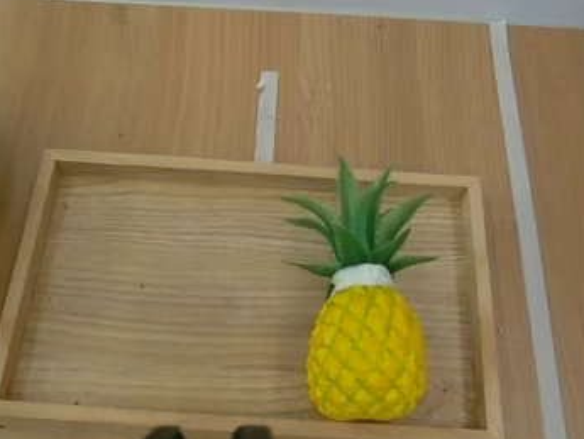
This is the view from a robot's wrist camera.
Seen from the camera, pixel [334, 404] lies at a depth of 30 centimetres.
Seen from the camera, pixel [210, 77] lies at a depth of 46 centimetres.
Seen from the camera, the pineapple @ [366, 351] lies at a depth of 29 centimetres.
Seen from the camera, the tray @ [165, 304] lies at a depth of 36 centimetres.
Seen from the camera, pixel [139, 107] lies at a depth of 44 centimetres.
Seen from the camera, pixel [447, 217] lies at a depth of 40 centimetres.
